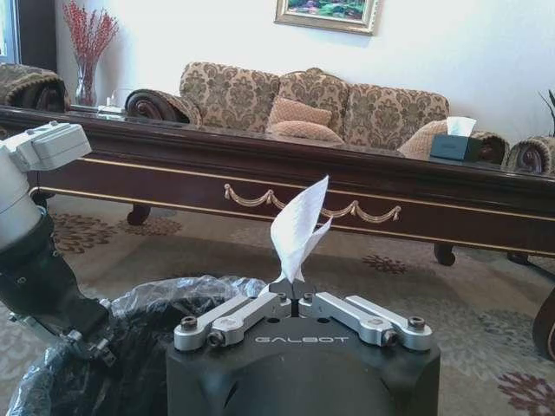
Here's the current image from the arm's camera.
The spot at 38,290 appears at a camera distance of 10 in.
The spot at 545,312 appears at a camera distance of 38 in.
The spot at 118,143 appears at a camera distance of 34 in.
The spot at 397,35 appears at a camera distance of 108 in.
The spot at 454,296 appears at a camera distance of 51 in.
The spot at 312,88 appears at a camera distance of 102 in.
